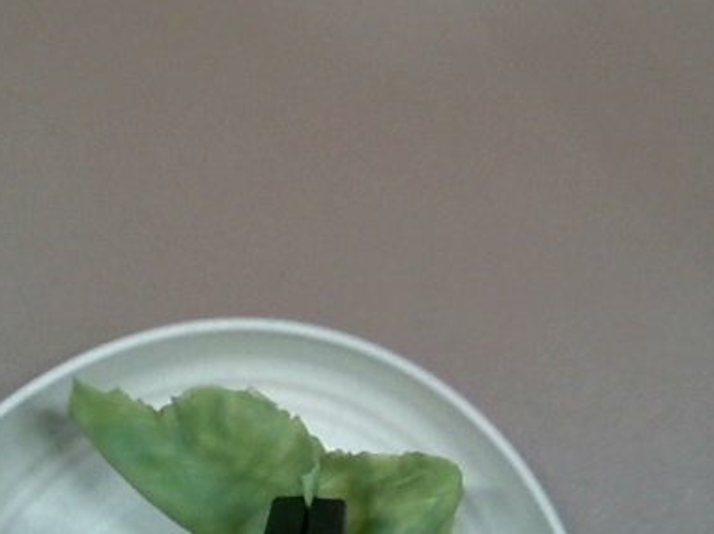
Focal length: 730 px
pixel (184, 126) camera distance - 10.2 in
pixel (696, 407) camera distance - 10.3 in
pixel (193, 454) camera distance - 6.1 in
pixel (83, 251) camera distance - 9.3 in
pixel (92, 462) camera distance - 8.1 in
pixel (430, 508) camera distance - 6.1 in
